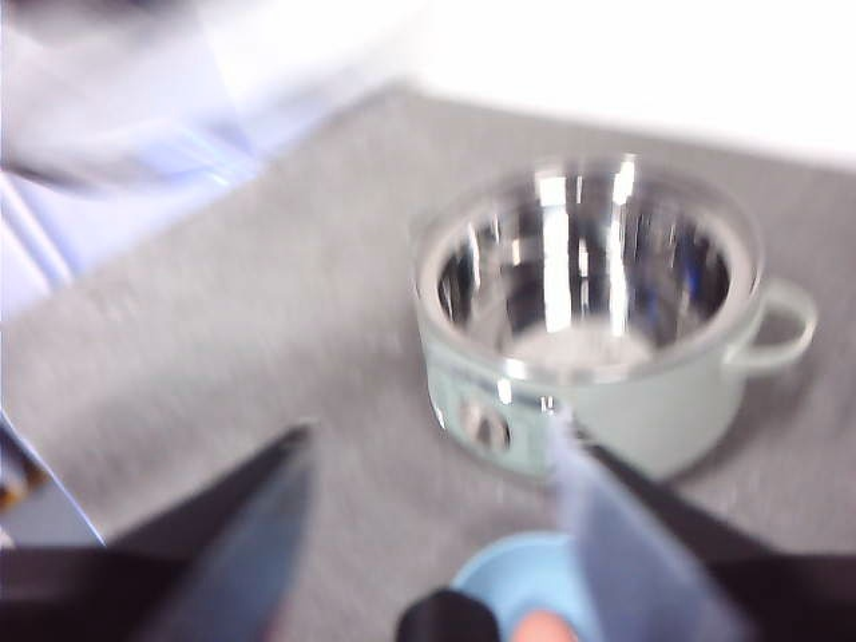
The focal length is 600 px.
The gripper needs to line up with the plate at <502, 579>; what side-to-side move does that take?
3.9 cm right
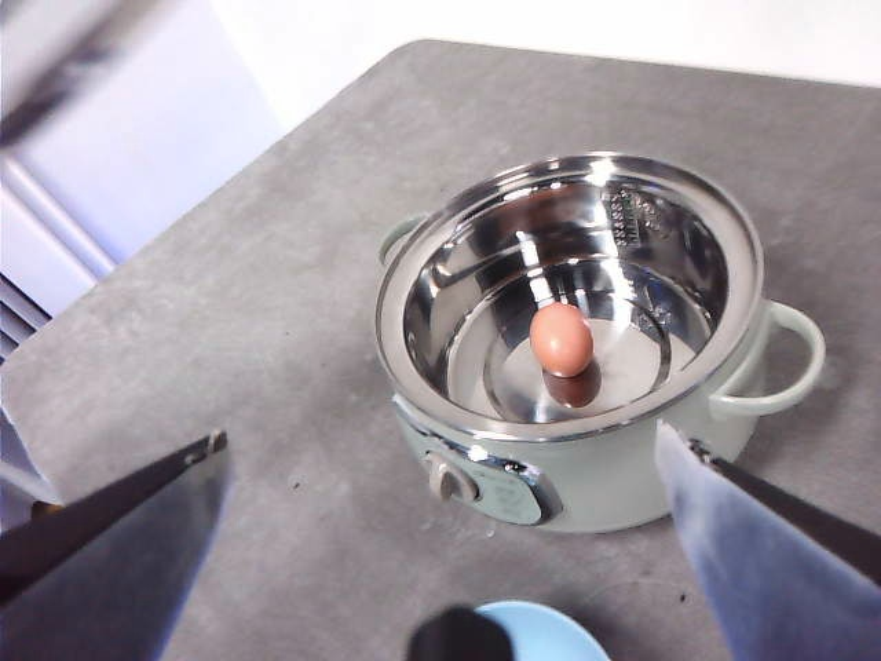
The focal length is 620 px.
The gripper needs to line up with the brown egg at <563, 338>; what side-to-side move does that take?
7.5 cm right
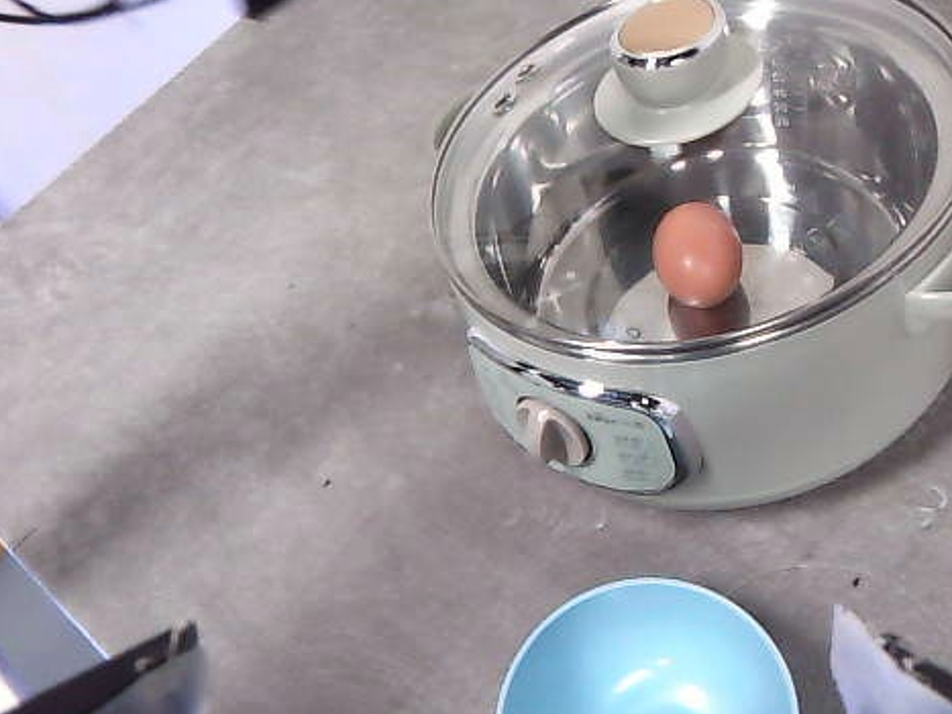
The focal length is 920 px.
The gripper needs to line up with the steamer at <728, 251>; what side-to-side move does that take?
9.6 cm right
